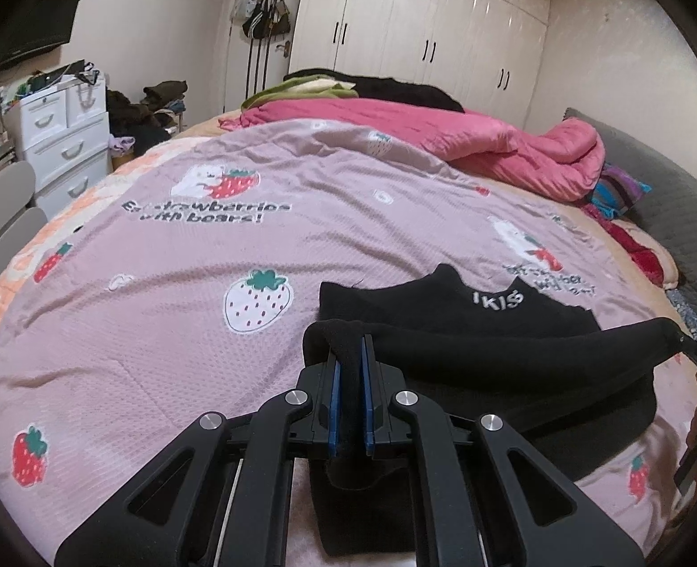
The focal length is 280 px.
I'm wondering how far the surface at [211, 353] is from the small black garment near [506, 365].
Somewhere around 20.5cm.

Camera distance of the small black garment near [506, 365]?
13.9cm or so.

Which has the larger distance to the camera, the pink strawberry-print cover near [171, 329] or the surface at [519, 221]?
The more distant is the surface at [519, 221].

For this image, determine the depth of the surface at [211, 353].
It's 18.7cm away.

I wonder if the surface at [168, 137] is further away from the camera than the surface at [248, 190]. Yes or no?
yes

